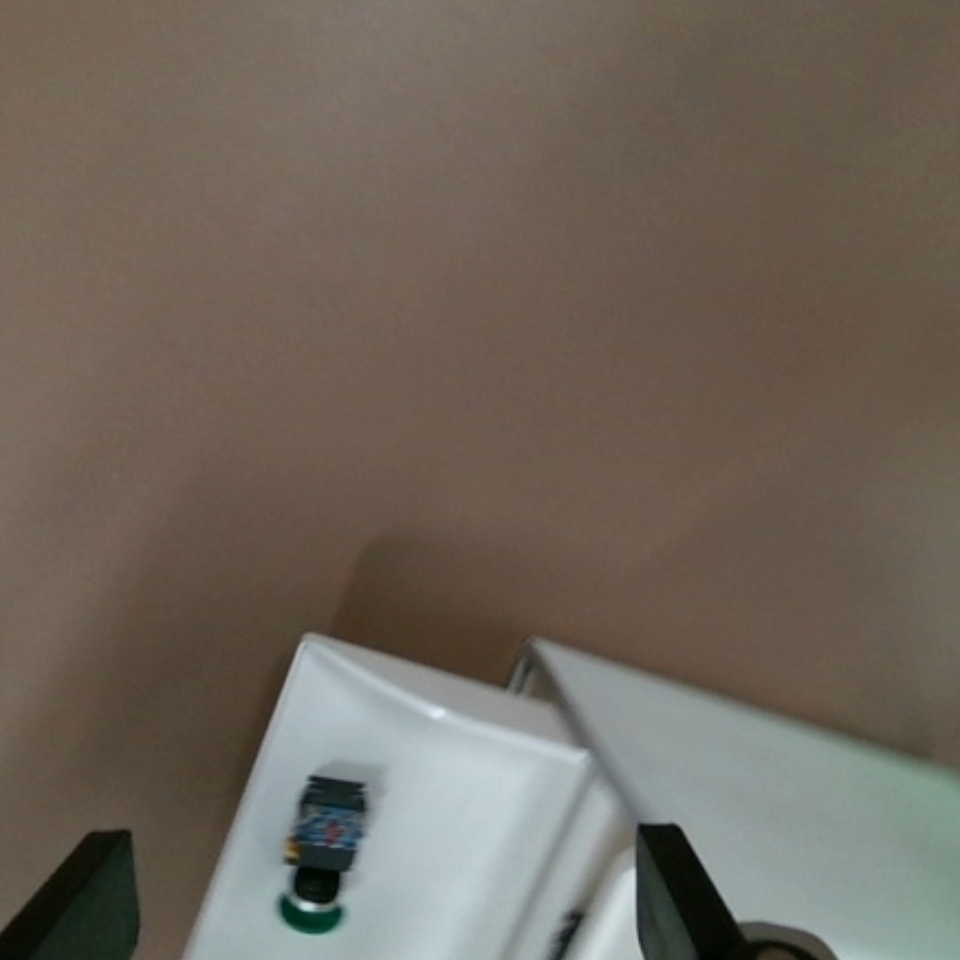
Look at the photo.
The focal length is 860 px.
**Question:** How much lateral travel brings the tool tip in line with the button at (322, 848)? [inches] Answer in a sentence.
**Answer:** To line the gripper up with the button at (322, 848), it needs to move 2.0 inches left.

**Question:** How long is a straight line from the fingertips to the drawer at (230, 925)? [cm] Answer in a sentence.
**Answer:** The distance from the fingertips to the drawer at (230, 925) is 38.0 centimeters.

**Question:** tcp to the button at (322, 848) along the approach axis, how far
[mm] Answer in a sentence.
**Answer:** Counting only the direction the gripper points, the button at (322, 848) is ahead of the jaw tips by 279 millimeters.

